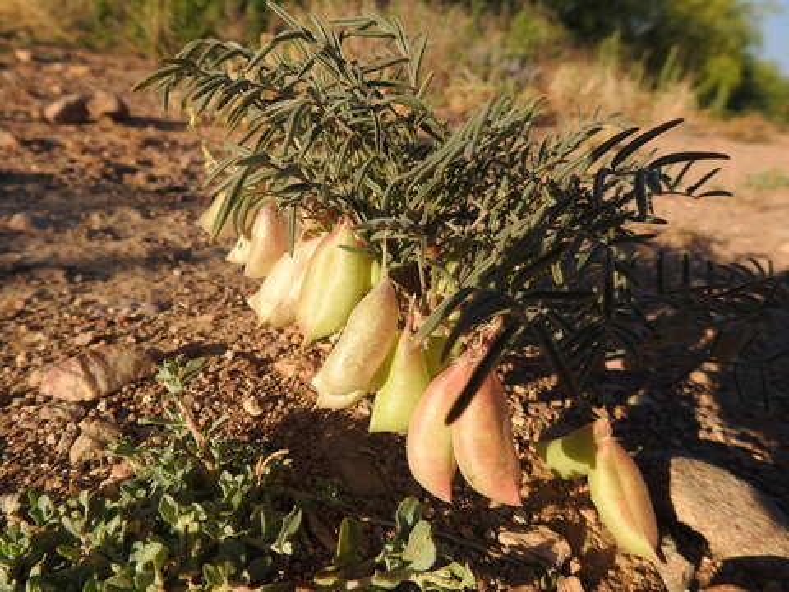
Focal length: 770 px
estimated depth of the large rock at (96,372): 267 millimetres
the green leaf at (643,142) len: 22 millimetres
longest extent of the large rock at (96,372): 40 millimetres
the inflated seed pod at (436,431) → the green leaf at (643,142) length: 91 millimetres
